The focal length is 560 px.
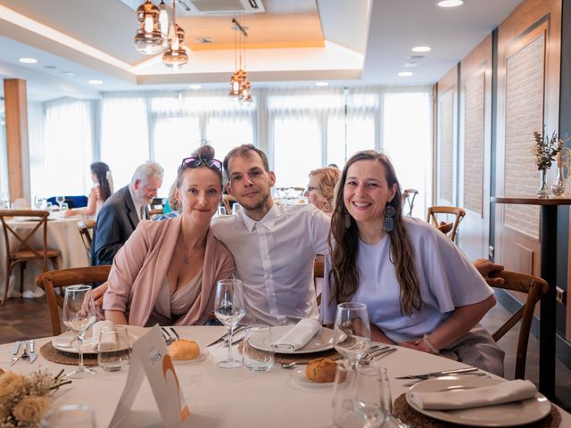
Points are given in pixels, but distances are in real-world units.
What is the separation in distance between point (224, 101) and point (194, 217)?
9.72m

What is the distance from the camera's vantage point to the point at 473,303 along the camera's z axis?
202 cm

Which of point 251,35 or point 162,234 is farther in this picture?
point 251,35

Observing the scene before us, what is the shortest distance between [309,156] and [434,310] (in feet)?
31.7

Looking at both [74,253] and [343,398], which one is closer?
[343,398]

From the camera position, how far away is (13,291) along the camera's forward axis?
20.7 feet

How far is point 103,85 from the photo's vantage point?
1090cm

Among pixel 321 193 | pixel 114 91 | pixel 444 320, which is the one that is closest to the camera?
pixel 444 320

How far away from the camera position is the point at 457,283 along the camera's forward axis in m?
2.04

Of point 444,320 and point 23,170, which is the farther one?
point 23,170

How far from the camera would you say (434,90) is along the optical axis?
1102 cm

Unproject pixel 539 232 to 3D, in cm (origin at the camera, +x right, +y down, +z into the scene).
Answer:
(207, 15, 458)

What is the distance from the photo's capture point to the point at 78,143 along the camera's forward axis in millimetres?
12406

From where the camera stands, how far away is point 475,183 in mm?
7117

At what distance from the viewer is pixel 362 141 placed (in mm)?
11430

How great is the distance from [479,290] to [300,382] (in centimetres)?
95

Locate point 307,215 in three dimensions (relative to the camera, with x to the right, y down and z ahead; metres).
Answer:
(0.10, 0.01, 2.53)

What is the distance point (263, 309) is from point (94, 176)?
4578mm

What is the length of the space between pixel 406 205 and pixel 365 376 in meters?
10.7

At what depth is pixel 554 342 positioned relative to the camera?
10.1ft

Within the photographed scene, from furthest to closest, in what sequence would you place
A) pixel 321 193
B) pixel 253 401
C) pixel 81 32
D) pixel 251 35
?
pixel 251 35
pixel 81 32
pixel 321 193
pixel 253 401

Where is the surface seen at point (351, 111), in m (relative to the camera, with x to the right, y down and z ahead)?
(1.35, -2.07, 11.38)

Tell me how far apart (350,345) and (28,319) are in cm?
474
